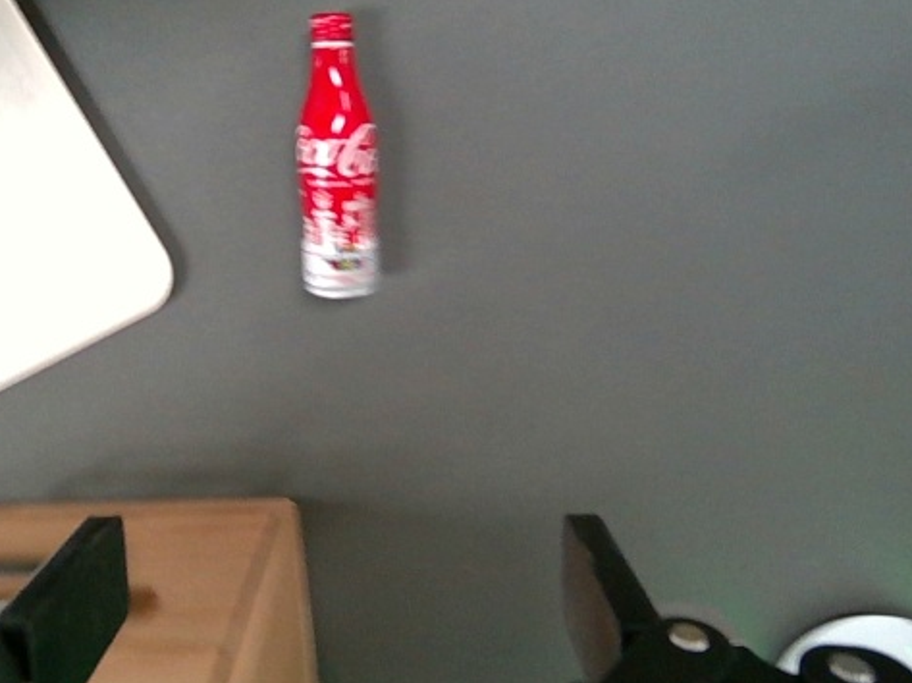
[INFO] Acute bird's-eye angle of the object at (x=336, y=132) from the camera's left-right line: 89 deg
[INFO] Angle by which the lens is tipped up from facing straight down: 20 deg
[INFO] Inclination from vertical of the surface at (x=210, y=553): 1 deg
